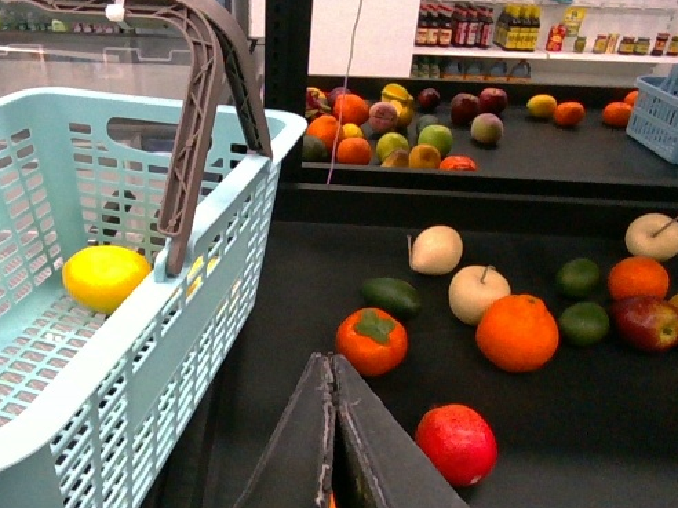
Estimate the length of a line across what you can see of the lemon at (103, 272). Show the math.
Physical size ~ 6.5 cm
Opposite edges: (76, 300), (128, 248)
Apparent size = sqrt((128 - 76)**2 + (300 - 248)**2) = 74 px
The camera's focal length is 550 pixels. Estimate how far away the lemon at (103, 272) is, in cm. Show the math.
Distance = focal length * physical size / apparent size = 550 * 6.5 / 74 = 48.3 cm
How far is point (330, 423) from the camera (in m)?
0.079
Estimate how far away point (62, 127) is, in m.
0.517
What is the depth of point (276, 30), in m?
0.887
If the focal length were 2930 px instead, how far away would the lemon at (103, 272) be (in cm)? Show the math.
Distance = focal length * physical size / apparent size = 2930 * 6.5 / 74 = 257.4 cm
